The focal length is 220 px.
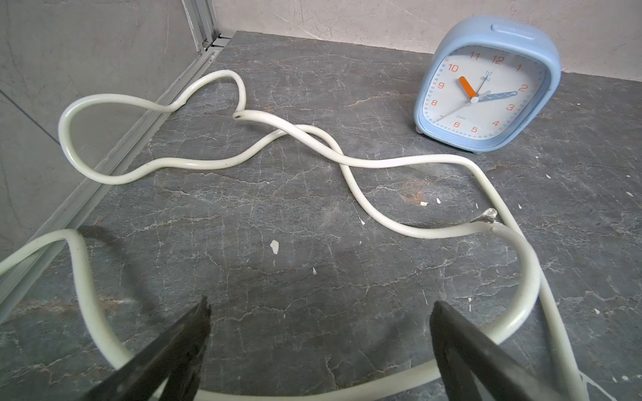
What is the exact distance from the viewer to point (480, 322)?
5.67 inches

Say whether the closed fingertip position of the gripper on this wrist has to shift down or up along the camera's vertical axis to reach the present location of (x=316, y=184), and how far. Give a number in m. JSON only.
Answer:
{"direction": "up", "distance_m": 0.057}

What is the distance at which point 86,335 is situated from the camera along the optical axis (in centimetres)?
13.0

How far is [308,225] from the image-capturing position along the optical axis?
175 millimetres

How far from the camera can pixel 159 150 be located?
209mm

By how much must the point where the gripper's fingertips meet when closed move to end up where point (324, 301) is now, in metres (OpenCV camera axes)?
(0.003, 0.017, 0.051)

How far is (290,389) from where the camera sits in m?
0.122

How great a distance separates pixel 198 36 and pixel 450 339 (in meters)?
0.478

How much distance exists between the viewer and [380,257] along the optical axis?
0.539 feet

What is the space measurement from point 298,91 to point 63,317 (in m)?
0.263

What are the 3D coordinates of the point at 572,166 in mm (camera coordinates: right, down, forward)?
(257, -24, 227)

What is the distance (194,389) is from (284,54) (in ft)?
1.126

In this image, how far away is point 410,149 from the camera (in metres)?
0.226

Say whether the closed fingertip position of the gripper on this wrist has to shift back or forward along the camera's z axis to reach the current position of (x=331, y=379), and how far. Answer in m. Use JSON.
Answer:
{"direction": "forward", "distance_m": 0.030}

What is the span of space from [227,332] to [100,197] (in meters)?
0.149

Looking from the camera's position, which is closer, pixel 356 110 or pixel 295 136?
pixel 295 136

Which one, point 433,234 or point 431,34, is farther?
point 431,34

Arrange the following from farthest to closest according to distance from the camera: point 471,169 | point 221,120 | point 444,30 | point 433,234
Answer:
point 444,30, point 221,120, point 471,169, point 433,234

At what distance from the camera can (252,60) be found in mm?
305

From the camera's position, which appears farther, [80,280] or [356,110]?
[356,110]

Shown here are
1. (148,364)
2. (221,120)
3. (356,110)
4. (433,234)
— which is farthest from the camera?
(356,110)

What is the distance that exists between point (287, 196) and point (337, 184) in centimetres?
4.5

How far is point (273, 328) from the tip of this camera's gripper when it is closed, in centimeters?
5.8

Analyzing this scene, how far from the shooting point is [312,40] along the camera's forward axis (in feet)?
1.134

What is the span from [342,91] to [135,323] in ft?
0.899

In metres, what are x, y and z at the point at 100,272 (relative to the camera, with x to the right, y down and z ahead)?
(-0.146, 0.050, 0.149)

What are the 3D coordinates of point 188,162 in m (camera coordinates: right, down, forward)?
(-0.114, -0.024, 0.195)
